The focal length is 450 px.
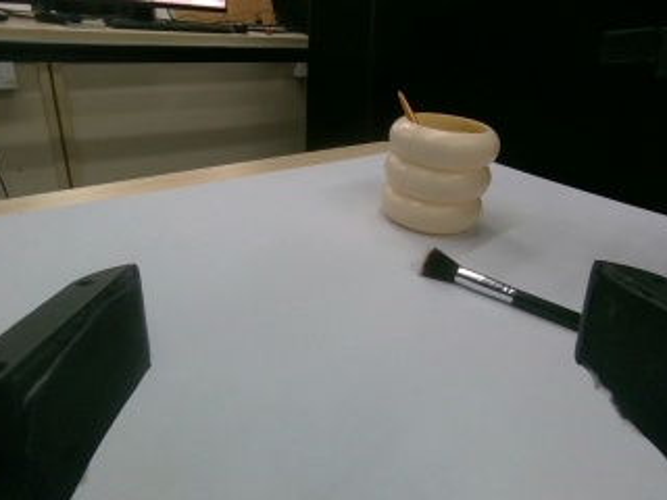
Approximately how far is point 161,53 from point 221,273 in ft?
3.298

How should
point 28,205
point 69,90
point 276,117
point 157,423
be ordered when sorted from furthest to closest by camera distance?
point 276,117 > point 69,90 > point 28,205 > point 157,423

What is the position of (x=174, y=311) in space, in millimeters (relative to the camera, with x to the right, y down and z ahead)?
(-105, 40, 292)

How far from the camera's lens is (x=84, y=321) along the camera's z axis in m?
0.068

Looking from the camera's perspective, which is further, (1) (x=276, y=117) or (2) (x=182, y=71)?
(1) (x=276, y=117)

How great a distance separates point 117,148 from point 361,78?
86.4 centimetres

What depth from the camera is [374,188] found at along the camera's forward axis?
54.2cm

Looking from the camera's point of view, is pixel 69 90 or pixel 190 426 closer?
pixel 190 426

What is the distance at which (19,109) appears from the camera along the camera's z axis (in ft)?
4.106

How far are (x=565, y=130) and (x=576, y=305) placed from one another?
2.718 feet

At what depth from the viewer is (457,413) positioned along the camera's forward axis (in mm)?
243

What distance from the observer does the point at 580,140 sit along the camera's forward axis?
1.020m

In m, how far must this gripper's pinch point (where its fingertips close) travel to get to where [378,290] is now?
0.233

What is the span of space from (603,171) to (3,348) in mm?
1141

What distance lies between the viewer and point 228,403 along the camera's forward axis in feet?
0.759

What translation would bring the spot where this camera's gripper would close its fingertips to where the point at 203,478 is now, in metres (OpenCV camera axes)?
(-0.063, 0.093, 0.080)

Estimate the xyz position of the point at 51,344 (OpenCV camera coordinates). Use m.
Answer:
(-0.039, 0.013, 0.060)

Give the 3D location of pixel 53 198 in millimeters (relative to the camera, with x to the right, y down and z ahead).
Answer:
(-304, -55, 474)

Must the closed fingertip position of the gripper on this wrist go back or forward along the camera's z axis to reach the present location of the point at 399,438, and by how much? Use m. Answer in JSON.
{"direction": "forward", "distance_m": 0.111}

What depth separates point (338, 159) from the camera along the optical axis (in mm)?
687

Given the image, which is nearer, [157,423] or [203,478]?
[203,478]

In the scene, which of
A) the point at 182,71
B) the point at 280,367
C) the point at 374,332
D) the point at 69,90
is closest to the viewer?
the point at 280,367

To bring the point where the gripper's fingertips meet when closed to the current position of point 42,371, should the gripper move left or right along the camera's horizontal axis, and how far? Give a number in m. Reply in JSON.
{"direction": "left", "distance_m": 0.044}

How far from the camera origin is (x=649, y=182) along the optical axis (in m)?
0.930

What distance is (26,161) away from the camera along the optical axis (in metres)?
1.313

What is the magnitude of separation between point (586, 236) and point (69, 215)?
508 millimetres

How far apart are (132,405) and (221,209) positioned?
9.97 inches
